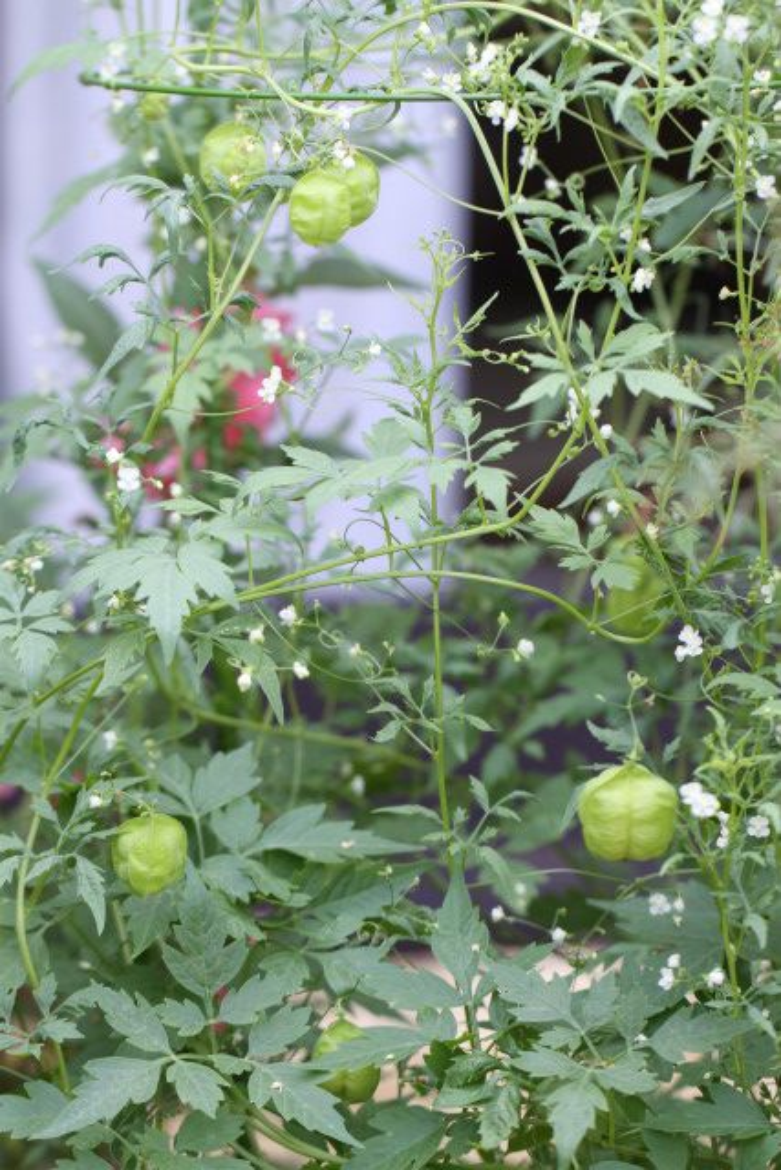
Taking depth into account, the green seed pod seen at (628, 814) and the green leaf seen at (322, 838) are 6.0 inches apart.
Relative to the camera, the serrated leaf seen at (299, 1099) sits at a depth of 33.4 inches.
The camera sees the green seed pod seen at (628, 814) at a depth of 33.2 inches.
